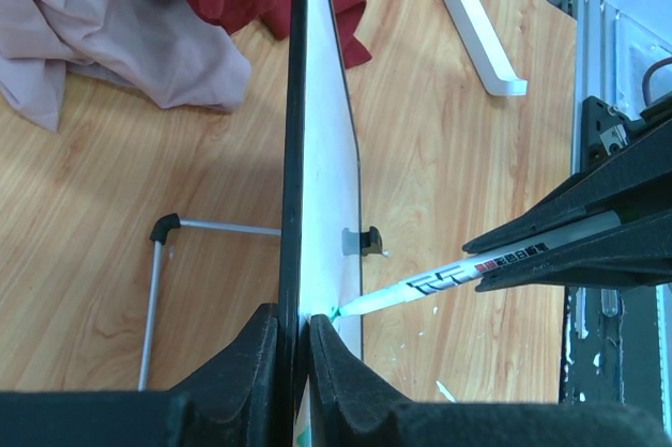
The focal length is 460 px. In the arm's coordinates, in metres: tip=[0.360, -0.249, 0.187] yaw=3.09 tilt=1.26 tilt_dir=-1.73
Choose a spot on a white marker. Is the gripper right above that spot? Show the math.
White marker: pixel (461, 272)
Where the gripper would land: (214, 379)
Offset right in the picture ≈ 0.079 m
Offset up in the picture ≈ 0.031 m
Picture right, in the arm's axes = (cos(yaw), sin(yaw)) = (cos(3.09), sin(3.09)) = (-0.999, 0.052)
Picture up, in the arm's axes = (-sin(yaw), cos(yaw)) = (-0.052, -0.999)
Move = offset right × picture right + offset up × picture up = 0.079 × (-0.999, 0.052) + 0.031 × (-0.052, -0.999) = (-0.081, -0.027) m
Target = tip + move = (0.360, -0.249) + (-0.081, -0.027) = (0.279, -0.276) m
Length of the move = √((-0.081)² + (-0.027)²) = 0.085 m
Lined up (within 0.02 m)? 0.085 ≥ 0.02, so no
